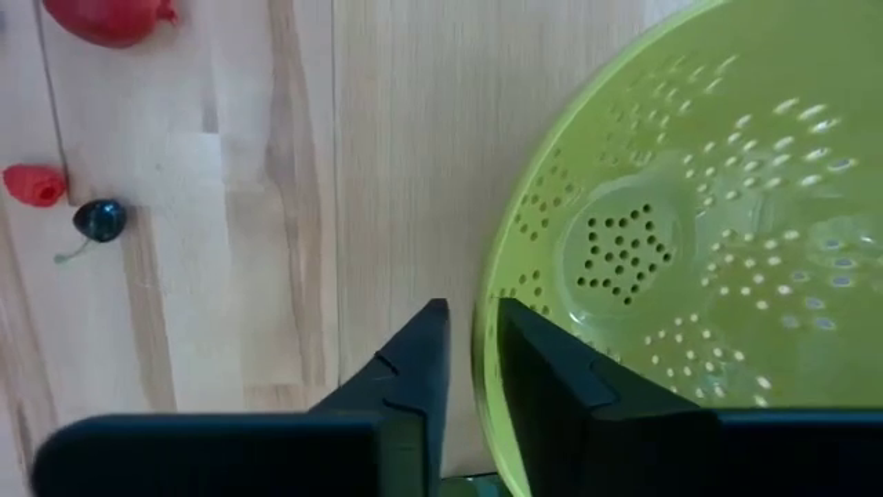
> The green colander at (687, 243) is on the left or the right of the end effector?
Should be right.
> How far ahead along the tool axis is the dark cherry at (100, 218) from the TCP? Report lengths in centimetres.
Still 14.9 centimetres.
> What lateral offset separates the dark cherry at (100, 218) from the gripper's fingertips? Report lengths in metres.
My estimate is 0.204 metres to the left.
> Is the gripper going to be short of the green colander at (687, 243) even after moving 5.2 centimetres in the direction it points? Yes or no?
yes
